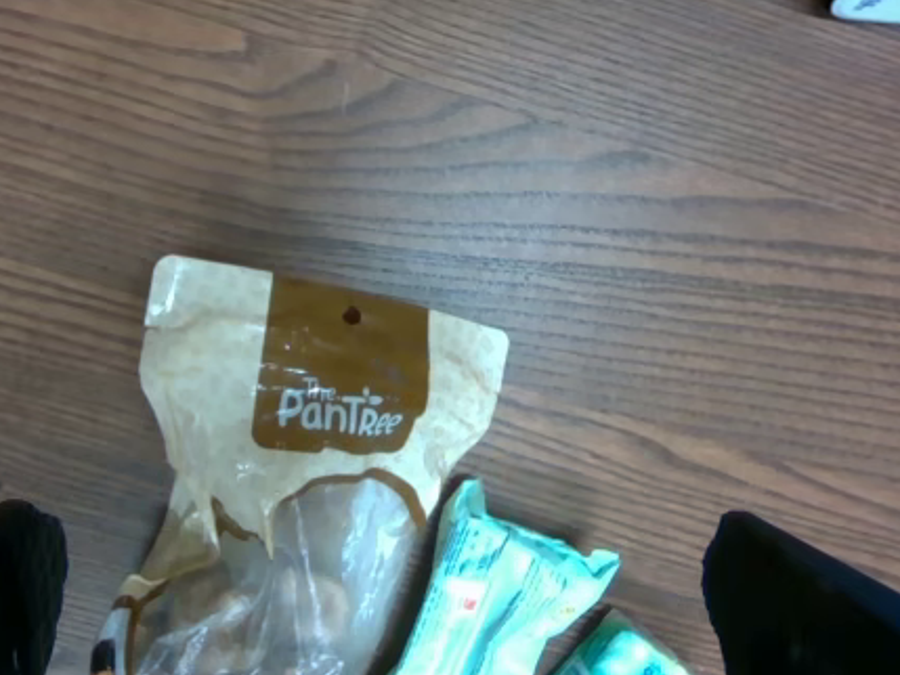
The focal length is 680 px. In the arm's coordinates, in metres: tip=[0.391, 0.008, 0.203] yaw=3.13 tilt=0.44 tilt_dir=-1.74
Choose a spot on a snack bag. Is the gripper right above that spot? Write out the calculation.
Snack bag: at (322, 386)
Spot straight below the gripper: (342, 384)
Gap right in the picture ~ -0.008 m
Gap up in the picture ~ -0.001 m
Picture right, in the arm's axes = (cos(yaw), sin(yaw)) = (cos(3.13), sin(3.13)) = (-1.000, 0.012)
Picture up, in the arm's axes = (-sin(yaw), cos(yaw)) = (-0.012, -1.000)
Move = gap right * picture right + gap up * picture up = -0.008 * (-1.000, 0.012) + (-0.001) * (-0.012, -1.000) = (0.008, 0.001) m
Target = tip + move = (0.391, 0.008) + (0.008, 0.001) = (0.399, 0.009) m
Length of the move = sqrt(0.008**2 + 0.001**2) = 0.008 m
Lined up (within 0.02 m)? 0.008 < 0.02, so yes
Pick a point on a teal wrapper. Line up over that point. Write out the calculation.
Teal wrapper: at (517, 583)
Spot straight below the gripper: (342, 384)
Gap right in the picture ~ 0.072 m
Gap up in the picture ~ -0.084 m
Picture right, in the arm's axes = (cos(yaw), sin(yaw)) = (cos(3.13), sin(3.13)) = (-1.000, 0.012)
Picture up, in the arm's axes = (-sin(yaw), cos(yaw)) = (-0.012, -1.000)
Move = gap right * picture right + gap up * picture up = 0.072 * (-1.000, 0.012) + (-0.084) * (-0.012, -1.000) = (-0.071, 0.085) m
Target = tip + move = (0.391, 0.008) + (-0.071, 0.085) = (0.320, 0.093) m
Length of the move = sqrt((-0.071)**2 + 0.085**2) = 0.111 m
Lined up already (within 0.02 m)? 0.111 >= 0.02, so no
